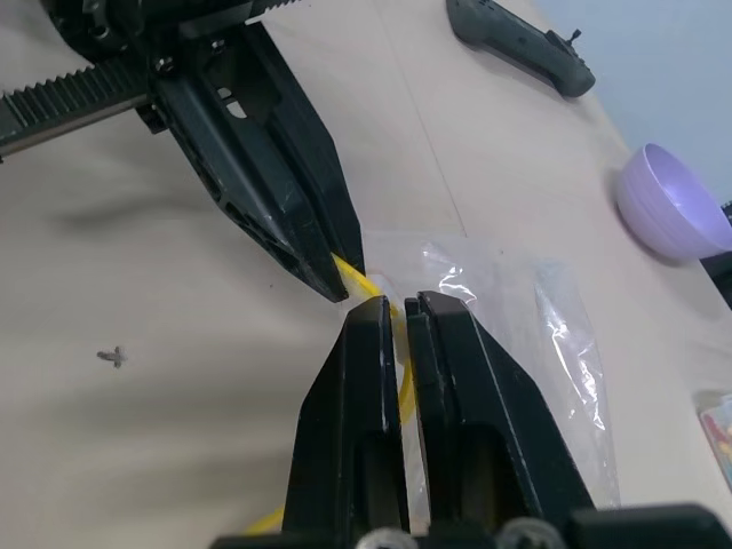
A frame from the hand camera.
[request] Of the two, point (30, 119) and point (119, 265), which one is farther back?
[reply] My answer is point (119, 265).
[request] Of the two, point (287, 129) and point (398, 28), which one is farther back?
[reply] My answer is point (398, 28).
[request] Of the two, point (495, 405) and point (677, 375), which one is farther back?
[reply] My answer is point (677, 375).
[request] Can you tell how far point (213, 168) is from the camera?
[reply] The depth is 114 mm.
